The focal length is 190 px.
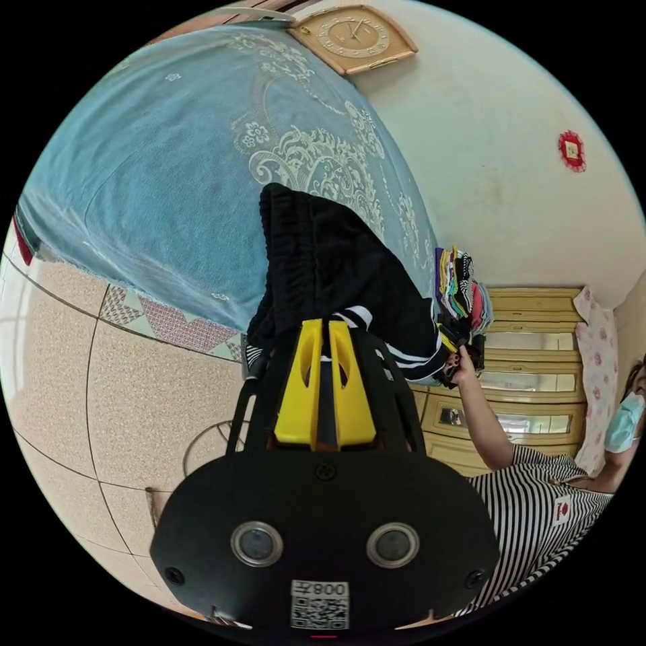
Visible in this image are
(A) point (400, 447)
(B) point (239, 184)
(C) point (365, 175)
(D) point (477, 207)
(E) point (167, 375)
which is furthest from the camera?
(D) point (477, 207)

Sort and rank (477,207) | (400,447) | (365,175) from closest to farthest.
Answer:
(400,447)
(365,175)
(477,207)

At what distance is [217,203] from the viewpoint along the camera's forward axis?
0.403 feet

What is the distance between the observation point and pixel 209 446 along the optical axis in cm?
54.0

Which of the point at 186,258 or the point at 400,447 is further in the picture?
the point at 186,258

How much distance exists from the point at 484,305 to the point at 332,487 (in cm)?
149.3

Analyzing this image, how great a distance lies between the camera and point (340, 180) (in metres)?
0.261

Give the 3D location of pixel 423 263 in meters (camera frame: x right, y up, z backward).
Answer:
(0.417, 0.280, -0.718)

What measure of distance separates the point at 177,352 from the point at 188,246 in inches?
19.93

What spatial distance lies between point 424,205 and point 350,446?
118.5cm

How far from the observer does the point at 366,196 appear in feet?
1.086

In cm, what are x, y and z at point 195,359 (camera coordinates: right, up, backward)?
(-41.2, -9.6, -51.2)

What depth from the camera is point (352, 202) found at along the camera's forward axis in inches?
11.46

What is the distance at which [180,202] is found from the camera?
0.327ft

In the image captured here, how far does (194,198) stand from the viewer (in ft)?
0.351

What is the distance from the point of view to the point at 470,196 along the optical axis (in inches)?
26.08

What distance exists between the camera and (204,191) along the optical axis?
0.112 m

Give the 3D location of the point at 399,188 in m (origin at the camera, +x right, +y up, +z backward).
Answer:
(0.249, 0.475, -0.509)

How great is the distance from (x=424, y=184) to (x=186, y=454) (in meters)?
1.549

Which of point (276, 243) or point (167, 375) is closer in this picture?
point (276, 243)

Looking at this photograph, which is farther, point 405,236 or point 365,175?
point 405,236

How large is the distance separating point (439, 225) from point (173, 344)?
56.39 inches

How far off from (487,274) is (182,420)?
209.4 cm
